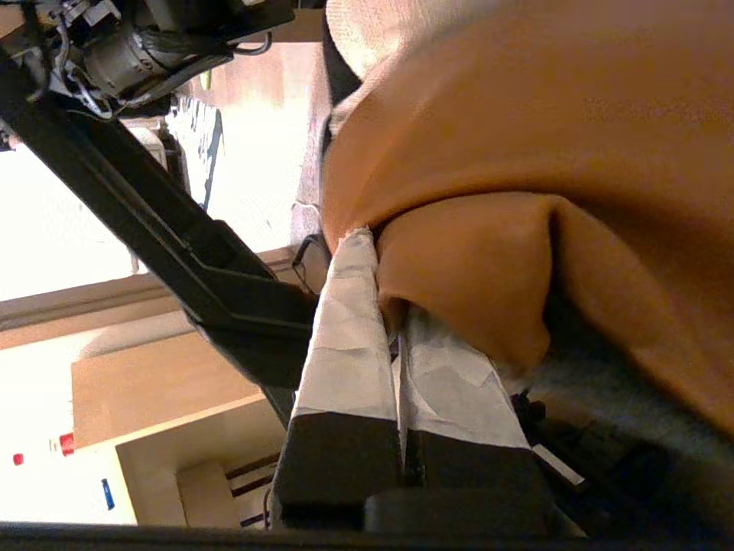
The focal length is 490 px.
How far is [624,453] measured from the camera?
58.2 centimetres

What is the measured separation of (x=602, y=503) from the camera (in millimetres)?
528

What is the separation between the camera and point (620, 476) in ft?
1.846

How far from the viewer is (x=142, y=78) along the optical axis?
0.363 meters

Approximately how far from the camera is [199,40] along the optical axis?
321mm
